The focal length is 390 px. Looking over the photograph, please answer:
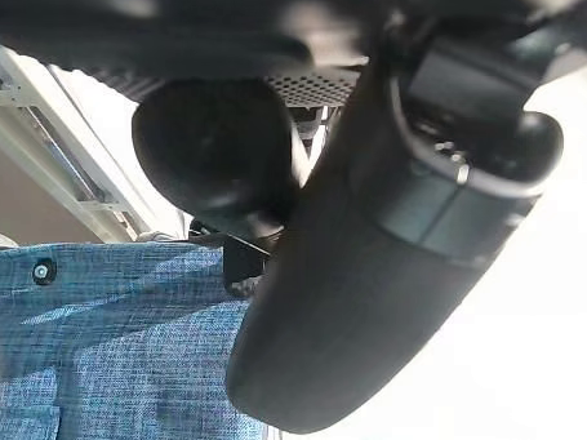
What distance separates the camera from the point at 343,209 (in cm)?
6.2

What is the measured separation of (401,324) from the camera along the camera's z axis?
68 millimetres

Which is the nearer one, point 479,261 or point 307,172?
point 479,261

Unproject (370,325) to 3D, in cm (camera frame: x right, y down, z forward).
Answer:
(1.3, 1.9, 6.9)

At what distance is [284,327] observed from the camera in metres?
0.074

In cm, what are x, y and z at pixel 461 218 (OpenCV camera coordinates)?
(2.3, 0.0, 5.7)

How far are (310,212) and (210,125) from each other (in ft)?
0.074

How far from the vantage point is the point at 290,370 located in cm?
7.8

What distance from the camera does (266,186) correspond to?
0.073 m

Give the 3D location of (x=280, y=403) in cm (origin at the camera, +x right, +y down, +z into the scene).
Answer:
(-0.3, 4.0, 8.4)

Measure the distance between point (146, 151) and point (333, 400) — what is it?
6.2 cm

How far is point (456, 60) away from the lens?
0.050 metres

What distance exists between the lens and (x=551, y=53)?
2.00 inches

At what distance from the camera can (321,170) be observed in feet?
0.213

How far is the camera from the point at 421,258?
0.061 meters

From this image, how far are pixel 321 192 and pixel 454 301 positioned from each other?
2.9 centimetres

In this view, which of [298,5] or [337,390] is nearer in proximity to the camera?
[298,5]

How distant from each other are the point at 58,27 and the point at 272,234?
52mm

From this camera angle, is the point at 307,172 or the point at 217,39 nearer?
the point at 217,39

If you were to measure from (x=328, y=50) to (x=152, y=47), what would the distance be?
0.023 meters
